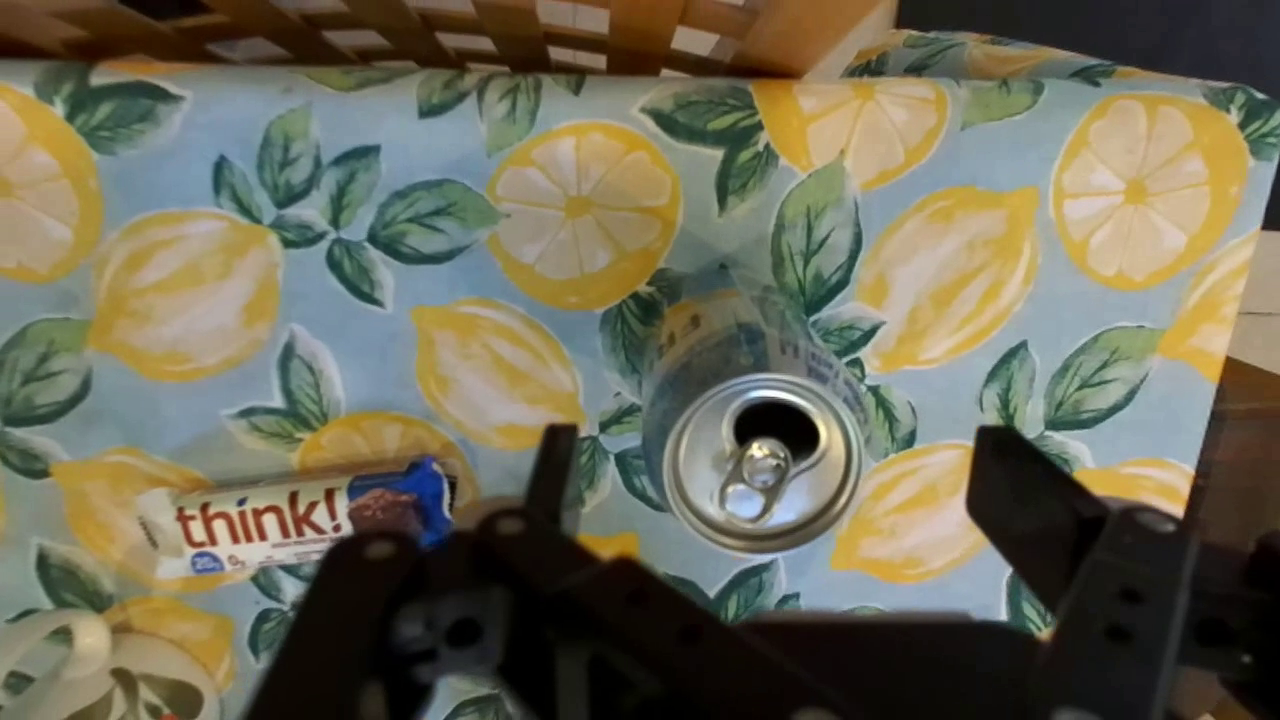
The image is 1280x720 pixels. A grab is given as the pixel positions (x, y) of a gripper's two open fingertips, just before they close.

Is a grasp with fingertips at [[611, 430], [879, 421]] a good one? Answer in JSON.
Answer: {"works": true}

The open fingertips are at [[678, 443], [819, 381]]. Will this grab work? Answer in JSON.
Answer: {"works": false, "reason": "too_narrow"}

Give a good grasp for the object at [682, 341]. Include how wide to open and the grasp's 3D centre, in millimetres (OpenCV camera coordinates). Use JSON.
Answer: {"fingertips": [[617, 458], [884, 365]], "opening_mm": 85, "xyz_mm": [32, 16, 222]}

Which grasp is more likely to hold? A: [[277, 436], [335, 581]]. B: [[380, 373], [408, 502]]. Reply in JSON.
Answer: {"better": "A", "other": "off_balance"}

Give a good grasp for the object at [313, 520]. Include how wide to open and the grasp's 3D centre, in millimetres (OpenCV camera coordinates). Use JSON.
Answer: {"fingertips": [[292, 453], [324, 567]], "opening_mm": 58, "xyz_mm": [-150, 68, 329]}

